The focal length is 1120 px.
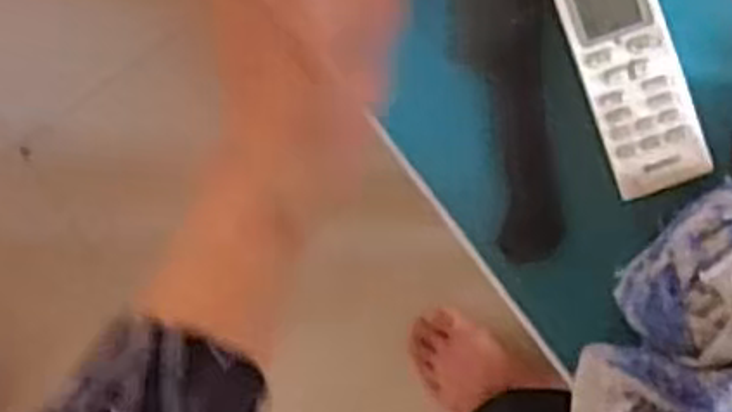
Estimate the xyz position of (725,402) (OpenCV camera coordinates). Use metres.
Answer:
(0.161, 0.088, 0.491)

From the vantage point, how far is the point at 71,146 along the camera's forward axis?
1.274 meters

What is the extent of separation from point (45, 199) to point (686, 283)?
92.6cm

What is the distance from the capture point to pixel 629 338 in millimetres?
533

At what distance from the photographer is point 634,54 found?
0.499 meters

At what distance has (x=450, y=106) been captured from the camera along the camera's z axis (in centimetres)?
53.9

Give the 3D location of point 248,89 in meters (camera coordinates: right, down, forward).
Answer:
(-0.038, -0.039, 0.378)

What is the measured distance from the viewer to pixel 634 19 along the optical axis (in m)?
0.497

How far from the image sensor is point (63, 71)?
1.244 m

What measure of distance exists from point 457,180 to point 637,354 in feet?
0.391

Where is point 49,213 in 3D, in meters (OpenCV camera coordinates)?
(-0.340, 0.007, 1.280)

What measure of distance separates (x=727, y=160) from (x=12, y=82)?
926 mm

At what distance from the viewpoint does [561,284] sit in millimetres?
541

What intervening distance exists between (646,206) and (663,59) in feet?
0.229

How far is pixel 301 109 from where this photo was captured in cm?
37.1

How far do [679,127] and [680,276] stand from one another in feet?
0.224

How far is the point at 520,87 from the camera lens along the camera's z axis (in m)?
0.529

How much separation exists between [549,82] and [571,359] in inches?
5.35
